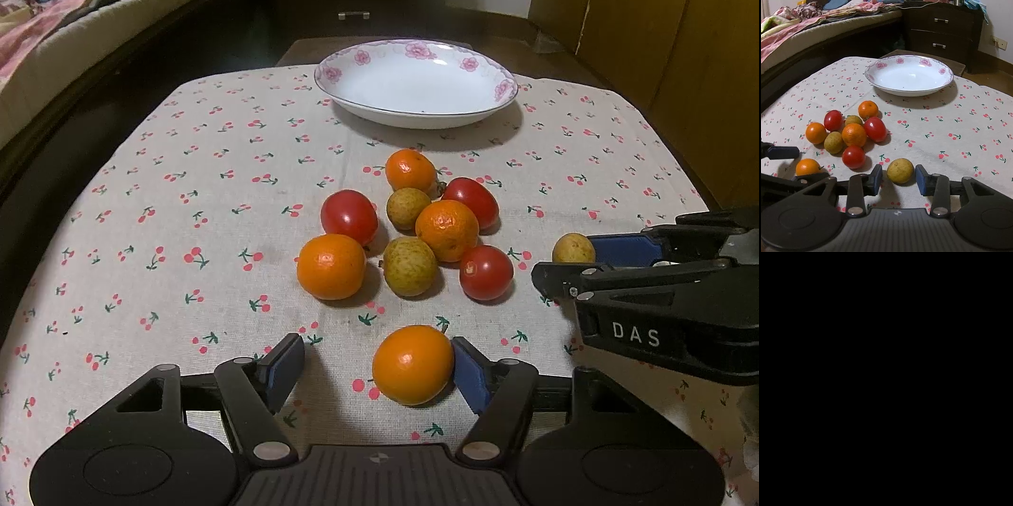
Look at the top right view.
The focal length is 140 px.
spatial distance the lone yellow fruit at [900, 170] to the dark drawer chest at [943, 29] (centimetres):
102.3
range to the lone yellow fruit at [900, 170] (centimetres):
14.6
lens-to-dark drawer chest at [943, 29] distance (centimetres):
77.8
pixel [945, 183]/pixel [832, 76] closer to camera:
pixel [945, 183]
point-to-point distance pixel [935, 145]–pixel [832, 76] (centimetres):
32.3
